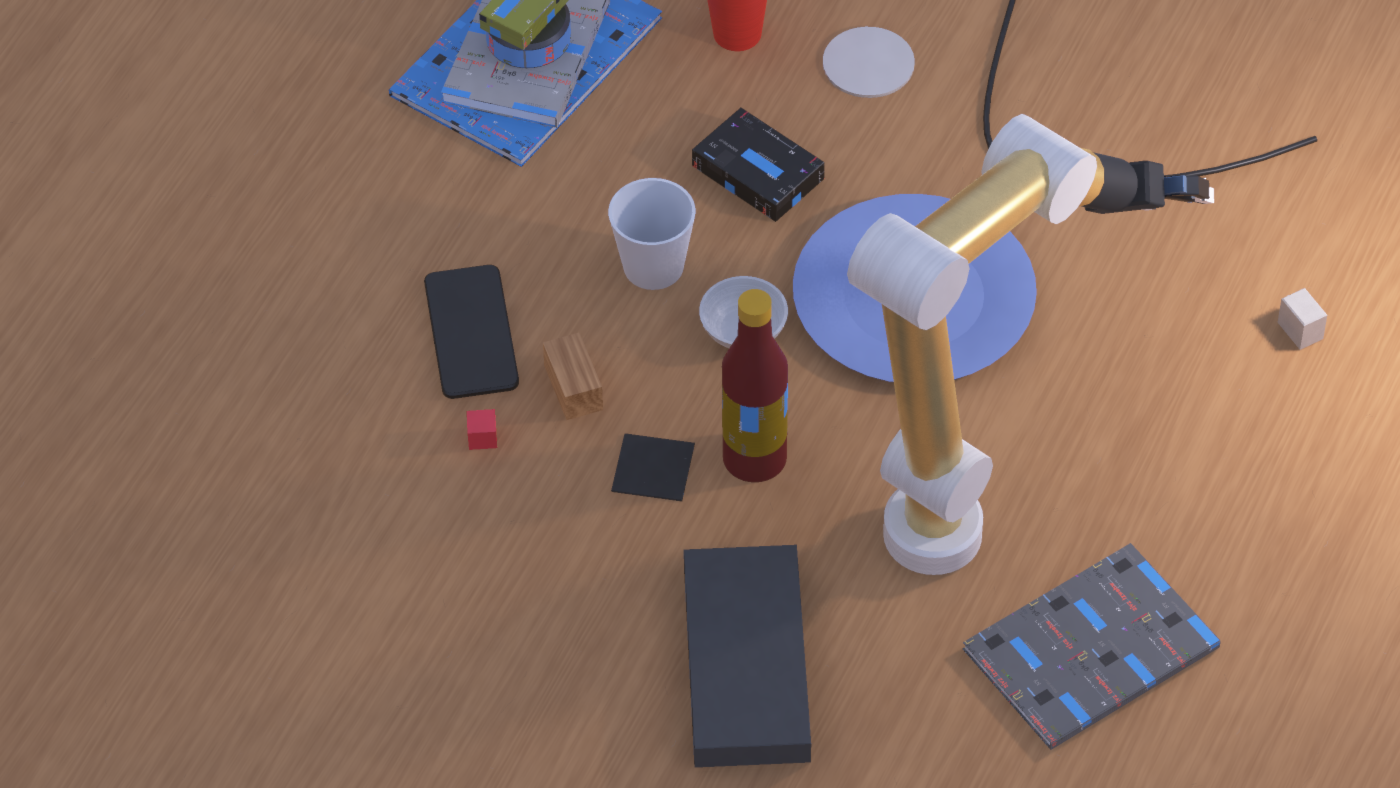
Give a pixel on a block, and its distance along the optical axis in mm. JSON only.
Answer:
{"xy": [1302, 318], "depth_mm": 3937}

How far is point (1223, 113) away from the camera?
414.5 cm

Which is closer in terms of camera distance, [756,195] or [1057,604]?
[1057,604]

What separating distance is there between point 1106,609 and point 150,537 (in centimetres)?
87.8

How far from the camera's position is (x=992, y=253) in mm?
4026

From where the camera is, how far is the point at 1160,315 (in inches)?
157.13

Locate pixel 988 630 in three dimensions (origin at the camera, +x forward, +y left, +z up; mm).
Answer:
(3760, -260, -213)

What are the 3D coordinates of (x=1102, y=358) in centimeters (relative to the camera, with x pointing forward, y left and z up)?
(396.0, -38.2, 3.4)

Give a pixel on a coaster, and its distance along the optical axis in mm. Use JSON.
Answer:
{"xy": [868, 62], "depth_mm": 4185}

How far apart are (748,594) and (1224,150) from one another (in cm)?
72.5

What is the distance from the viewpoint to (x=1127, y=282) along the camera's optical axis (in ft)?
13.175

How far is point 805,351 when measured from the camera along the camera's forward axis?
3.969 meters

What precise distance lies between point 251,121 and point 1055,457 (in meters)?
0.883

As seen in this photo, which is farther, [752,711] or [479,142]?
[479,142]

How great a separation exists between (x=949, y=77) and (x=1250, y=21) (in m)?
0.315

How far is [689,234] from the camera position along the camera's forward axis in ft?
13.024

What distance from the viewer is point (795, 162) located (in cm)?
407.7

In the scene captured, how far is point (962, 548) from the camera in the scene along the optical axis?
3789 millimetres
